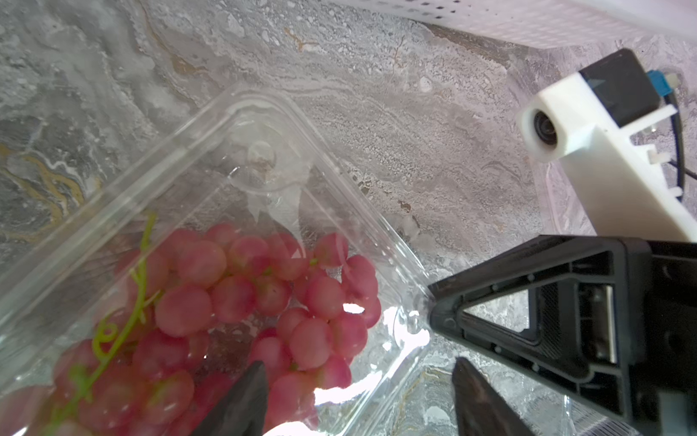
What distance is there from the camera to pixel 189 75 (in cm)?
14.6

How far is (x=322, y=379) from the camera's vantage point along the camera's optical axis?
14.4 cm

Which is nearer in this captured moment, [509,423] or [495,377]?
[509,423]

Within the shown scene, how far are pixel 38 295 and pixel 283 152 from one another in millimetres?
124

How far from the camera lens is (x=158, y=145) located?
0.144 m

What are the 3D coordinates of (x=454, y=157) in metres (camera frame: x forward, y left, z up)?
(0.215, -0.082, 0.044)

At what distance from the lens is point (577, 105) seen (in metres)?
0.124

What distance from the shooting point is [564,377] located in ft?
0.373

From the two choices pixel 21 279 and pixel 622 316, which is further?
pixel 21 279

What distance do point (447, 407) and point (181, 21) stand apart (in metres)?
0.298

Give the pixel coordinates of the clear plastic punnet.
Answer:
(260,179)

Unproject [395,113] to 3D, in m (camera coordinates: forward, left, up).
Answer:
(0.193, -0.033, 0.067)

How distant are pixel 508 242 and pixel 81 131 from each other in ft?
0.943

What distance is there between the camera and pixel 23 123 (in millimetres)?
125

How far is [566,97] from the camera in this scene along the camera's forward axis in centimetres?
12.6

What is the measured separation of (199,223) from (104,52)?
0.083 meters

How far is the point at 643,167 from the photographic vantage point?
119 mm

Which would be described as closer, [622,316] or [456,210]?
[622,316]
